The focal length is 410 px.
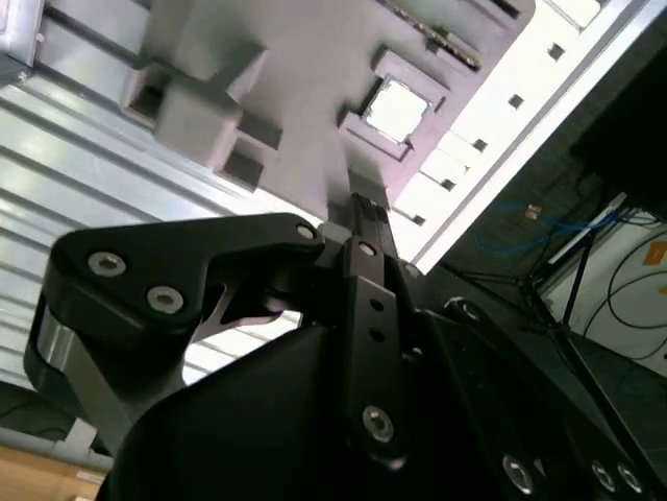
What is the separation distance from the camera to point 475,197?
0.351 meters

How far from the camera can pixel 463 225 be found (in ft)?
1.200

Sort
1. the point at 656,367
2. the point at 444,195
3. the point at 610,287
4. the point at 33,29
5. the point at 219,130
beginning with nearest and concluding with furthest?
the point at 219,130
the point at 33,29
the point at 444,195
the point at 610,287
the point at 656,367

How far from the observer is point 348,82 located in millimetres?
292

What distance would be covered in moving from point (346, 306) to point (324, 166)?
0.248 meters

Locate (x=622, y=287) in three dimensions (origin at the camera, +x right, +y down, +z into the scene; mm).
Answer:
(935, 127, 1315)

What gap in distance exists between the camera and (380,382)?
7.3cm

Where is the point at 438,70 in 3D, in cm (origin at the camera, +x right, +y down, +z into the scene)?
(7.4, -12.4, 28.7)

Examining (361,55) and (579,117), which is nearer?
(361,55)

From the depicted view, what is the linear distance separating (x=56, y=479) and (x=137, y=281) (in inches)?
39.67

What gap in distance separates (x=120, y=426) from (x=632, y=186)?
1.223 m

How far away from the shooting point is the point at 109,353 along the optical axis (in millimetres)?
73

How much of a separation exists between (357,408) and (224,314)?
0.174 ft

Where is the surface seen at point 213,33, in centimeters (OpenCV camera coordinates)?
(-8.0, -14.4, 27.5)

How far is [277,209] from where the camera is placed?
35.6 centimetres

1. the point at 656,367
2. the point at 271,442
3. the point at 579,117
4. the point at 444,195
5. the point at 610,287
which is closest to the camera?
the point at 271,442

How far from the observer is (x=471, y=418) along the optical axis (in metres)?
0.072

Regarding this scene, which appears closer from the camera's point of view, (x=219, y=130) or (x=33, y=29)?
(x=219, y=130)

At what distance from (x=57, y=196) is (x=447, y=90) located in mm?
326

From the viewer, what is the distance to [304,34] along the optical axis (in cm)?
27.5

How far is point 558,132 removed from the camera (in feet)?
3.885

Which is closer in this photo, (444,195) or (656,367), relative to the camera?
(444,195)

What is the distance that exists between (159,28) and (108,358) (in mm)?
272
